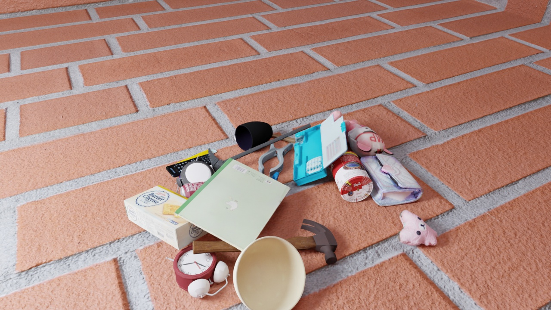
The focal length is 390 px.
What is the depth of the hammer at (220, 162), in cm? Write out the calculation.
Opposite edges: (208, 154), (310, 127)
Real size parallel to the image plane ≈ 31.0 cm
Apparent size = √((310 - 208)² + (154 - 127)²) = 106 px
Distance = focal length · real size / apparent size = 390 · 31.0 / 106 = 114.1 cm
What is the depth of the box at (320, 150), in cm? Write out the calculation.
Opposite edges: (341, 116), (297, 185)
Real size parallel to the image plane ≈ 23.4 cm
Apparent size = √((341 - 297)² + (185 - 116)²) = 82 px
Distance = focal length · real size / apparent size = 390 · 23.4 / 82 = 111.3 cm
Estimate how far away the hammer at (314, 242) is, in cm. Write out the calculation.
Opposite edges: (192, 243), (335, 255)
Real size parallel to the image plane ≈ 31.9 cm
Apparent size = √((335 - 192)² + (255 - 243)²) = 144 px
Distance = focal length · real size / apparent size = 390 · 31.9 / 144 = 86.4 cm
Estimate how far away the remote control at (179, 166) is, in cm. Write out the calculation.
Opposite edges: (168, 172), (210, 158)
Real size parallel to the image plane ≈ 12.5 cm
Apparent size = √((210 - 168)² + (172 - 158)²) = 44 px
Distance = focal length · real size / apparent size = 390 · 12.5 / 44 = 110.8 cm
